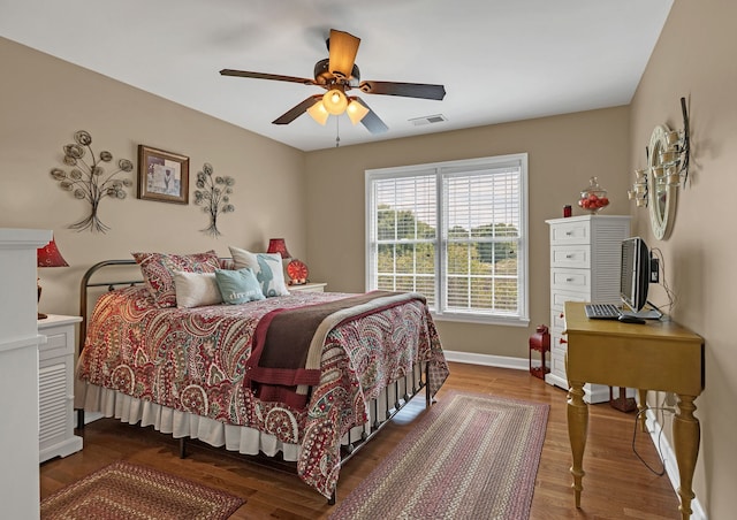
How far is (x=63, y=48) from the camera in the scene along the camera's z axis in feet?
9.24

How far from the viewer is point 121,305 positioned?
2.82m

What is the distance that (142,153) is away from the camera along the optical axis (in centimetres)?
351

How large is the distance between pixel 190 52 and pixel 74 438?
266 centimetres

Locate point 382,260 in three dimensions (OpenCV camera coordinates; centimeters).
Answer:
(18, 1, 527)

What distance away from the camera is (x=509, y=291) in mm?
4512

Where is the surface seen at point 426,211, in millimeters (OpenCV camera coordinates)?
(694, -584, 4953)

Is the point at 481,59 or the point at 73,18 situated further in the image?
the point at 481,59

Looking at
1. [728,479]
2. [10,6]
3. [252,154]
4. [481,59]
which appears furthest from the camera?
[252,154]

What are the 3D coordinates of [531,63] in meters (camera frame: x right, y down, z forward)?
(1.22, -1.47, 3.10)

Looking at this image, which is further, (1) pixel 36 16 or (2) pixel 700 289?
(1) pixel 36 16

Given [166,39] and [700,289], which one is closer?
[700,289]

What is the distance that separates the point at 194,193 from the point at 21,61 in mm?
1561

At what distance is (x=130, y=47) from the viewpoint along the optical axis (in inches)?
111

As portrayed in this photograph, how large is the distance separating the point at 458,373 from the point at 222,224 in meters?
2.90

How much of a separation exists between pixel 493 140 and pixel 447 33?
2059 mm

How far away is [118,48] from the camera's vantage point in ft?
9.27

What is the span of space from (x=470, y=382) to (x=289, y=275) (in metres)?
2.41

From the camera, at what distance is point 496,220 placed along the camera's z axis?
4570mm

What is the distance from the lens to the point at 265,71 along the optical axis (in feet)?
10.4

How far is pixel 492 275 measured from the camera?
4.61 metres

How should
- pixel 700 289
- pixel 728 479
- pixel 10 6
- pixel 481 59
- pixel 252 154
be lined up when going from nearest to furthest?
pixel 728 479 → pixel 700 289 → pixel 10 6 → pixel 481 59 → pixel 252 154

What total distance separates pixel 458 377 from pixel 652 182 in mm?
2383
